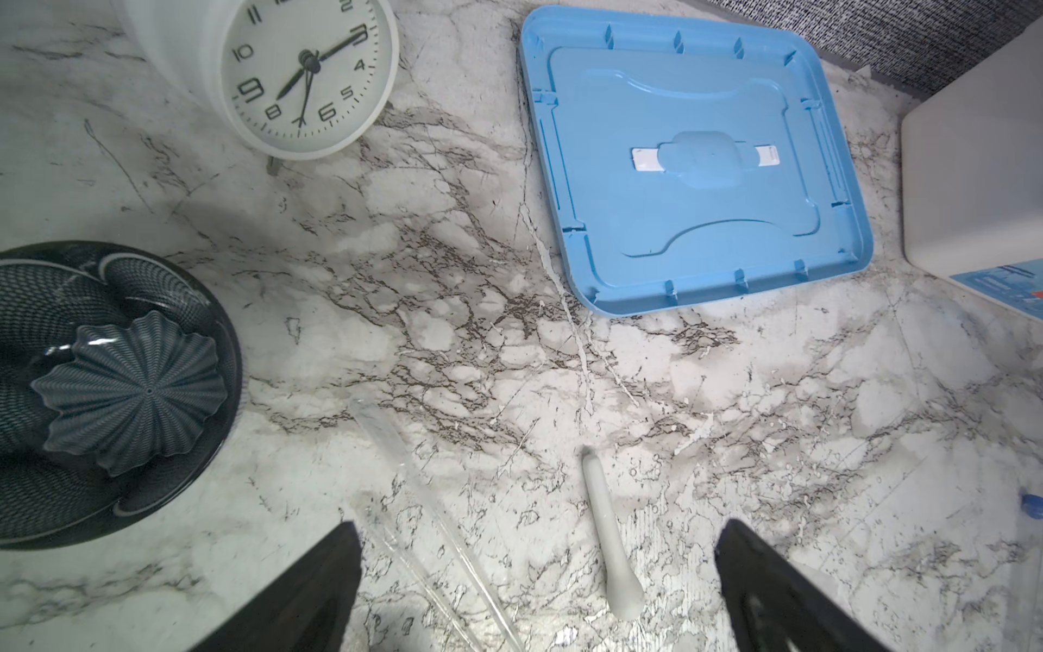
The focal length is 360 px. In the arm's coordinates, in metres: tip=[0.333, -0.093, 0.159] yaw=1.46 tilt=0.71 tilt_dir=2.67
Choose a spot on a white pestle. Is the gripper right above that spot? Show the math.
White pestle: pixel (624, 589)
Going straight down, the gripper lands at: (463, 464)
Error right in the picture ≈ 0.103 m
Error up in the picture ≈ -0.075 m
Picture right, in the arm's axes = (cos(yaw), sin(yaw)) = (cos(1.46), sin(1.46)) = (0.111, 0.994)
Picture up, in the arm's axes = (-sin(yaw), cos(yaw)) = (-0.994, 0.111)
Move = error right · picture right + error up · picture up = 0.103 · (0.111, 0.994) + (-0.075) · (-0.994, 0.111) = (0.086, 0.094) m
Goal = tip + move = (0.333, -0.093) + (0.086, 0.094) = (0.419, 0.001) m
Distance to move = √(0.086² + 0.094²) = 0.127 m
Lined up (within 0.02 m)? 0.127 ≥ 0.02, so no
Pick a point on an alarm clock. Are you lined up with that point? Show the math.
Alarm clock: pixel (291, 66)
Going straight down, the gripper lands at: (463, 464)
Error right in the picture ≈ -0.101 m
Error up in the picture ≈ 0.194 m
Picture right, in the arm's axes = (cos(yaw), sin(yaw)) = (cos(1.46), sin(1.46)) = (0.111, 0.994)
Picture up, in the arm's axes = (-sin(yaw), cos(yaw)) = (-0.994, 0.111)
Move = error right · picture right + error up · picture up = -0.101 · (0.111, 0.994) + 0.194 · (-0.994, 0.111) = (-0.204, -0.079) m
Goal = tip + move = (0.333, -0.093) + (-0.204, -0.079) = (0.129, -0.172) m
Distance to move = √((-0.204)² + (-0.079)²) = 0.219 m
Lined up (within 0.02 m)? 0.219 ≥ 0.02, so no
